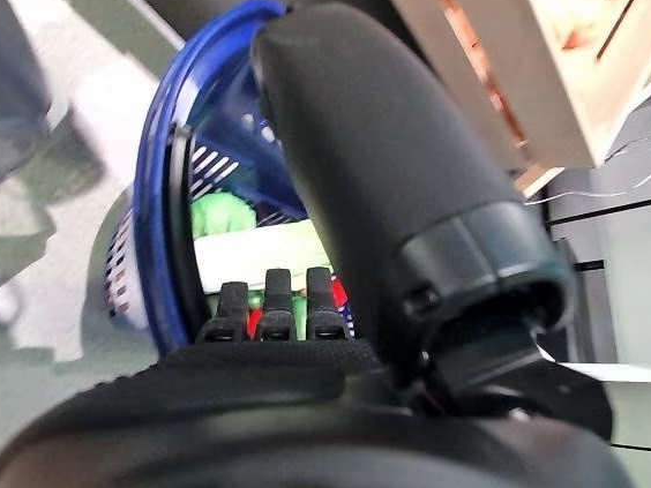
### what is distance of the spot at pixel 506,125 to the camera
16.1 inches.

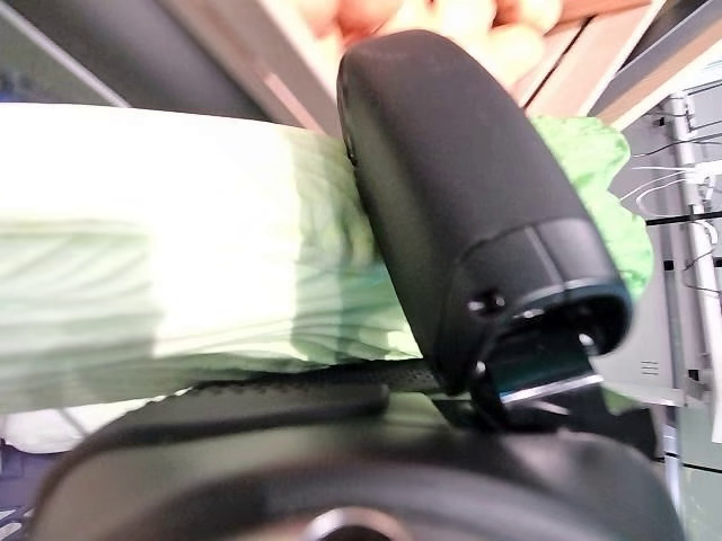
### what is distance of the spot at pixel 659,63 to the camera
10.6 inches.

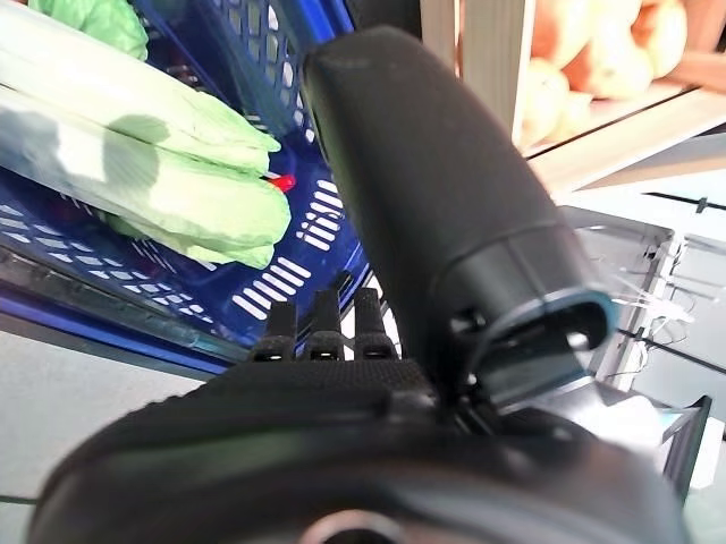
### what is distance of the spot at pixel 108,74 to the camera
12.3 inches.

